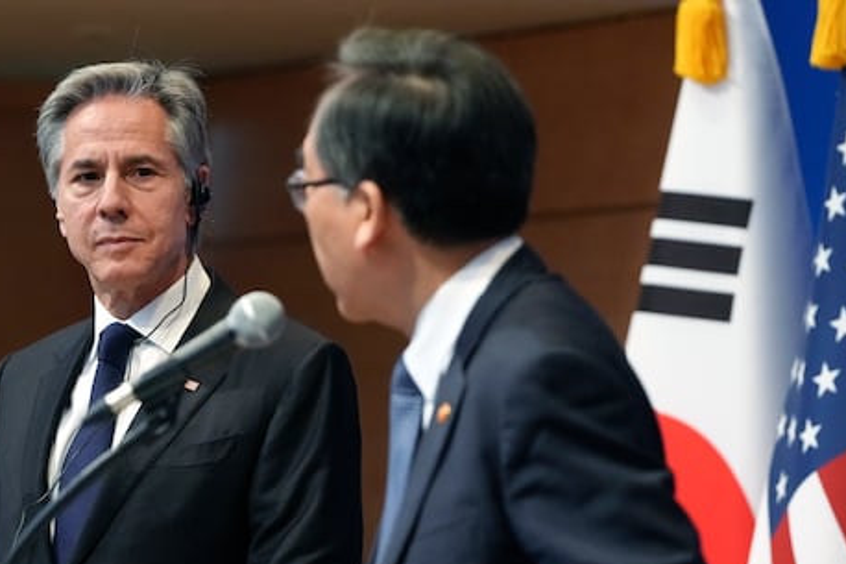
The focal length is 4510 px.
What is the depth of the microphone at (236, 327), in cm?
461.7
